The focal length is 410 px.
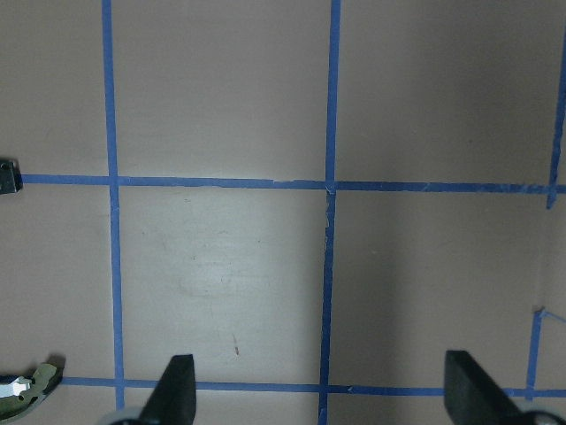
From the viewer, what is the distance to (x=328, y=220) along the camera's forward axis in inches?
18.01

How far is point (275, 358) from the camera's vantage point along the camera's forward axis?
0.480 meters

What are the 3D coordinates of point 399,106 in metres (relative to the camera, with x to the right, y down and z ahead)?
(0.122, -0.115, 0.440)

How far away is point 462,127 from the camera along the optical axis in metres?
0.442

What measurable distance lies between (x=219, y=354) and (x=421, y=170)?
31.1cm

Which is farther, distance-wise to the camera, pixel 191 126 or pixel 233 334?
pixel 233 334

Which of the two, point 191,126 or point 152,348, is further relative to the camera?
point 152,348

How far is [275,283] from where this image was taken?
1.535 ft

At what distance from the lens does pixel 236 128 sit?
446 millimetres

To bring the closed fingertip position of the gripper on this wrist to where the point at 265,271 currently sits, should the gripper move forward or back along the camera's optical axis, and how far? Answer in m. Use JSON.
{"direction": "forward", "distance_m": 0.306}

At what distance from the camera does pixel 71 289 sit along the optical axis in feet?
1.547

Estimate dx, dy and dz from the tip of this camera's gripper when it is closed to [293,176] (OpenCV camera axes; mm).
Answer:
(-4, -99, 291)

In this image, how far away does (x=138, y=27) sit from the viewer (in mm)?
433

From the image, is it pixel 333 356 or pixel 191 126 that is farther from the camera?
pixel 333 356

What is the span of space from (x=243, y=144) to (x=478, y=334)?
34.4 centimetres

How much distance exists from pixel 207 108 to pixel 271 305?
23.1 centimetres

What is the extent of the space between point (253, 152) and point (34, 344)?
13.52 inches

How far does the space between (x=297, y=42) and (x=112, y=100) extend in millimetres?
208

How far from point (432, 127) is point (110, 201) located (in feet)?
1.193

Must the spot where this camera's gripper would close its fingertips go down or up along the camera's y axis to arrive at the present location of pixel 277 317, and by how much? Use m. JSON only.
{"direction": "down", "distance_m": 0.062}

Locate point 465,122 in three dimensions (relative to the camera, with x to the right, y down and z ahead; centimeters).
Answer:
(19.4, -9.8, 44.1)

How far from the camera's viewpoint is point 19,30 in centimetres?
43.5

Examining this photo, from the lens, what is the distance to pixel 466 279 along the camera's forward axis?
1.521 feet

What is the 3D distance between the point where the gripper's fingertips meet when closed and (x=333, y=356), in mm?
339

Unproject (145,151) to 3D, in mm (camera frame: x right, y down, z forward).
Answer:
(-154, -68, 450)
